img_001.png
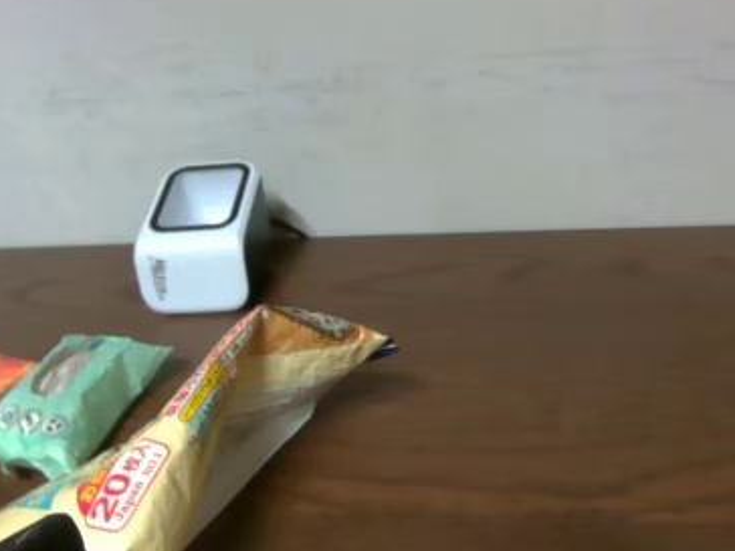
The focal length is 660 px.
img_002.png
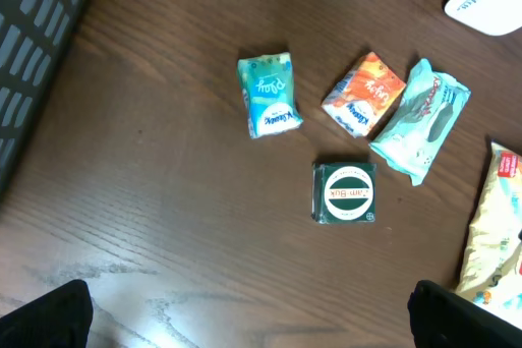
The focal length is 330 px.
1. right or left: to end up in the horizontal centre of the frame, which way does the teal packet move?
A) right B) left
B
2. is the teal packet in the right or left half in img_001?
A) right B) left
B
